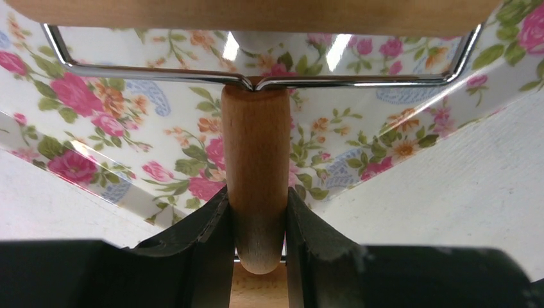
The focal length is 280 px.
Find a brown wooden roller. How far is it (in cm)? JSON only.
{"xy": [255, 113], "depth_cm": 8.4}
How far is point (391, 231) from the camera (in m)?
0.215
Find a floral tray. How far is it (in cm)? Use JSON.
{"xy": [123, 135], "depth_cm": 16.6}
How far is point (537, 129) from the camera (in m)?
0.144
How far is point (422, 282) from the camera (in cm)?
3.0
